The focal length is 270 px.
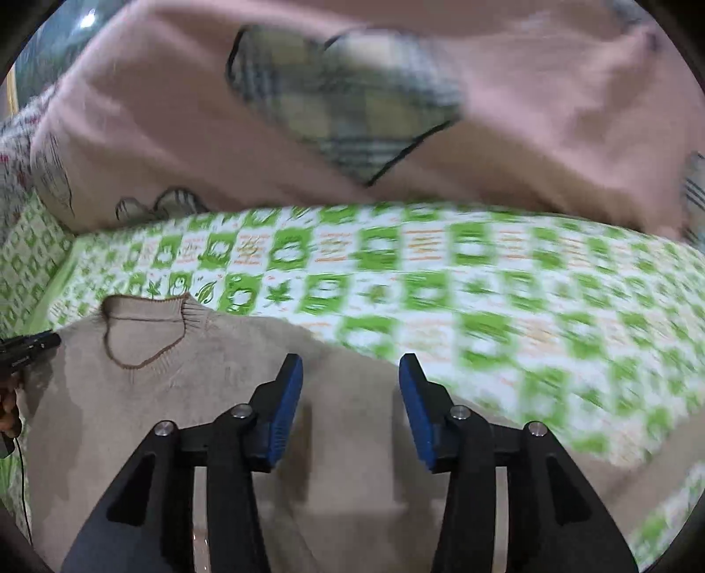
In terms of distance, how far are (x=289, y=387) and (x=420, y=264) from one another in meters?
0.117

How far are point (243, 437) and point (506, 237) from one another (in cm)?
20.1

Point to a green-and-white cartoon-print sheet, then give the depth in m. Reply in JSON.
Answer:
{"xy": [441, 287], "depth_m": 0.160}

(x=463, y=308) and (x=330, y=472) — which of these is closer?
(x=330, y=472)

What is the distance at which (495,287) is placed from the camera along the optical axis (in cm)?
15.3

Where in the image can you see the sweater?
[176,375]

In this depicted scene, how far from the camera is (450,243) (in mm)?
179

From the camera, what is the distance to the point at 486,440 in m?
0.062

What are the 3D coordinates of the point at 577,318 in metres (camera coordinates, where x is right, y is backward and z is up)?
(0.145, -0.127, -0.016)

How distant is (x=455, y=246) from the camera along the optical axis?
0.177 m

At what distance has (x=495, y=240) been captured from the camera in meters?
0.175

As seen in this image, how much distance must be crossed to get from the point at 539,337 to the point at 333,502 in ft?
0.460

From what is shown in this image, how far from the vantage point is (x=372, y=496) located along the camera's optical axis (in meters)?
0.096

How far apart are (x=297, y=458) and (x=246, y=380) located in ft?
0.160

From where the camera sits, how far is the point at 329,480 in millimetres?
102

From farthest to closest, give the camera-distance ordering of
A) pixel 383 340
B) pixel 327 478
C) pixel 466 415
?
pixel 383 340 → pixel 327 478 → pixel 466 415

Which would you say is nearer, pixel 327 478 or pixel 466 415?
pixel 466 415

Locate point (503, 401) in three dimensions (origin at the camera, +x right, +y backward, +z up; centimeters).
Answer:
(7.7, -11.2, -5.5)

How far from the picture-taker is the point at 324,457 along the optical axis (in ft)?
0.356
